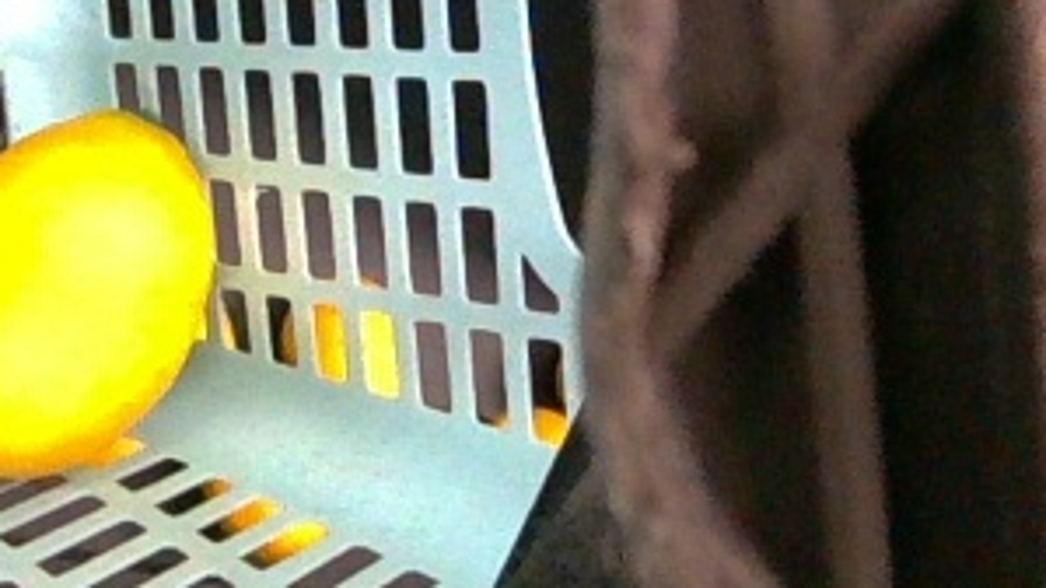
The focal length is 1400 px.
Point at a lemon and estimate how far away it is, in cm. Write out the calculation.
Pixel: (47, 295)
Endpoints: (30, 135), (67, 469)
Size in pixels = sqrt((67 - 30)^2 + (469 - 135)^2) = 336 px
Physical size: about 7.5 cm
Distance = focal length * physical size / size in pixels = 1400 * 7.5 / 336 = 31.2 cm
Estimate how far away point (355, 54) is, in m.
0.31
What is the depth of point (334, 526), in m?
0.30
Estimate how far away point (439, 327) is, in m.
0.32
